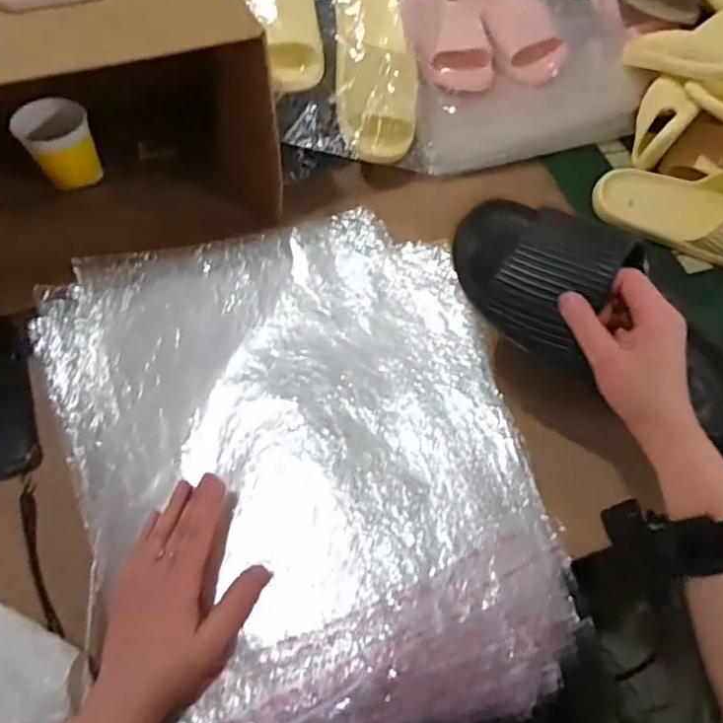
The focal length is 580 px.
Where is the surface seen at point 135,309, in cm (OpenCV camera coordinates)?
(-21.0, -5.2, 57.9)

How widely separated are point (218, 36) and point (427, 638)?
0.518 meters

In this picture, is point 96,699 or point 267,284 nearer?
point 96,699

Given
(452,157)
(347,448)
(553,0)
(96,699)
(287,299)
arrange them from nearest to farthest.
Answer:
(96,699)
(347,448)
(287,299)
(452,157)
(553,0)

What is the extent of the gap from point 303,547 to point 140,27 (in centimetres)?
45.4

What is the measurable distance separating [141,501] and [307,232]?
310mm

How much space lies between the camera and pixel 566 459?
59.4 centimetres

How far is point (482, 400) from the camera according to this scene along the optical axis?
0.558 metres

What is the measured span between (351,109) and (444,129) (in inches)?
5.81

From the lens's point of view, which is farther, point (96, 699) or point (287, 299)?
point (287, 299)

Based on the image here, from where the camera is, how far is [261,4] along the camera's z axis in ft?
2.183

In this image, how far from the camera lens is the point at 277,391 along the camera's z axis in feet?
1.874

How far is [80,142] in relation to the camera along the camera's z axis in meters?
0.682

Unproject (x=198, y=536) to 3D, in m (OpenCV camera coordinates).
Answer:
(-0.125, 0.136, 0.490)

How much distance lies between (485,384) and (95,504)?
1.171 feet

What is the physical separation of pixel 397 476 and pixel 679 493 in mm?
233

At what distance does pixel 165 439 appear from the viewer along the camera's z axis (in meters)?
0.548

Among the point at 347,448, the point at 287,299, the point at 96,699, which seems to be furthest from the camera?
the point at 287,299

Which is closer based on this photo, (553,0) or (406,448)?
(406,448)

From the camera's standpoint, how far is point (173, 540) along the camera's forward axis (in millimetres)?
502

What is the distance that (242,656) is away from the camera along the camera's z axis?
1.538 ft

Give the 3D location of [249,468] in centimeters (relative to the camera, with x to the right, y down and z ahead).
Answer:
(-9.6, 9.3, 54.1)

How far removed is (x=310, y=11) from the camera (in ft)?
2.264
